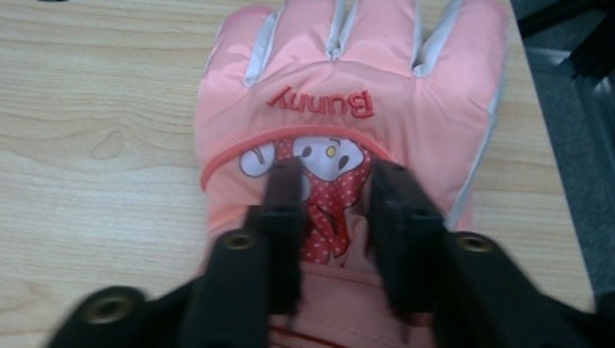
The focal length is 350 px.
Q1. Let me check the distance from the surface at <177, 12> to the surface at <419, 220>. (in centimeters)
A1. A string stretched from the surface at <177, 12> to the surface at <419, 220> would measure 17.1 centimeters.

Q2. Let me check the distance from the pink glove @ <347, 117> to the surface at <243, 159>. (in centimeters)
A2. A string stretched from the pink glove @ <347, 117> to the surface at <243, 159> would measure 3.3 centimeters.

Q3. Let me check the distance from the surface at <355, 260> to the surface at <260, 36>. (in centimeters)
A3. A string stretched from the surface at <355, 260> to the surface at <260, 36> would measure 8.5 centimeters.

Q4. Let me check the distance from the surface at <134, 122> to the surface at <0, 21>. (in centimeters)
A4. A string stretched from the surface at <134, 122> to the surface at <0, 21> would measure 9.9 centimeters.

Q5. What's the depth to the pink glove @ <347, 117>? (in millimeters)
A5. Measured from the camera, the pink glove @ <347, 117> is 101 millimeters away.

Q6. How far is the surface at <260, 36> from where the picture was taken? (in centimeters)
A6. The surface at <260, 36> is at a depth of 12.5 centimeters.

